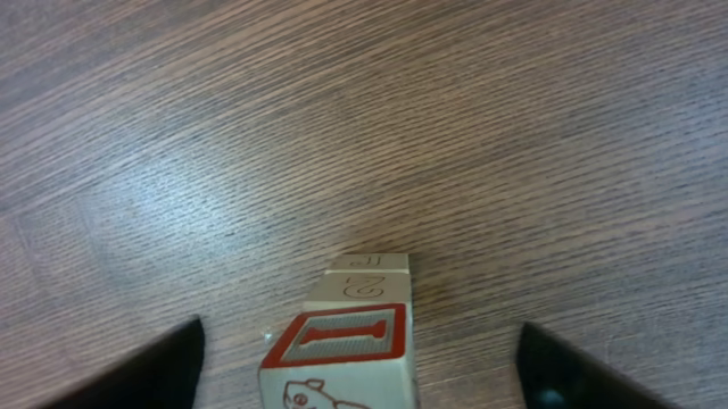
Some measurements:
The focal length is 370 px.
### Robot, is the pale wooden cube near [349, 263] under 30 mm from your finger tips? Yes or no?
No.

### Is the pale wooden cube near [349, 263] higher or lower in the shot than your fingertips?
Higher.

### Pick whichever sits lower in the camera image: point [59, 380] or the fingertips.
Point [59, 380].

